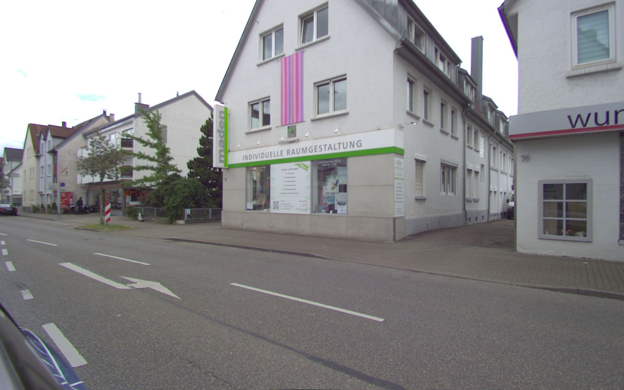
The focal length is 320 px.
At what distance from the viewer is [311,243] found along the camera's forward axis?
11209mm

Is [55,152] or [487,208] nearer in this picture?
[487,208]

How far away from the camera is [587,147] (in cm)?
786

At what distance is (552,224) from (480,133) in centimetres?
1408

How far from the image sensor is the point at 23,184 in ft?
189

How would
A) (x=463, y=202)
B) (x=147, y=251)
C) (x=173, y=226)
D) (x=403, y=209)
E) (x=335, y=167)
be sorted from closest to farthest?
(x=147, y=251)
(x=403, y=209)
(x=335, y=167)
(x=463, y=202)
(x=173, y=226)

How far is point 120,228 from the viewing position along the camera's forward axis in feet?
58.5

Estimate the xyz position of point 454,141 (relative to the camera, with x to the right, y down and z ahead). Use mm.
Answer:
(7585, -2609, 16693)

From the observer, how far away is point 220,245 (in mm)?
11631

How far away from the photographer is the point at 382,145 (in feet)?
37.0

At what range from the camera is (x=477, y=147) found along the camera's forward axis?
20.8 metres

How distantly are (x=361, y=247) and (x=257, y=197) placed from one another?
806 centimetres

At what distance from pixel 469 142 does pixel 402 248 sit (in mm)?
12705

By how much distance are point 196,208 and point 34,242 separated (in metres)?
9.23

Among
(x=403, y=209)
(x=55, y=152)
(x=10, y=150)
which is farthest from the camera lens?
(x=10, y=150)

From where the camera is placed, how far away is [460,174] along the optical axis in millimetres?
17469

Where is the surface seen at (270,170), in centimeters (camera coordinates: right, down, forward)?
(-186, -118, 1658)

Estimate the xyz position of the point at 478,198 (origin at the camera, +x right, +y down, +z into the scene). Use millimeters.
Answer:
(10862, 305, 20576)

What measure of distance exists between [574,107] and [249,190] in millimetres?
12650

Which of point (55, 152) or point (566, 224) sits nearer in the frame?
point (566, 224)

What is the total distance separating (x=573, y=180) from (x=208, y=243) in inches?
441

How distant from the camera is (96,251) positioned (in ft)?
33.1
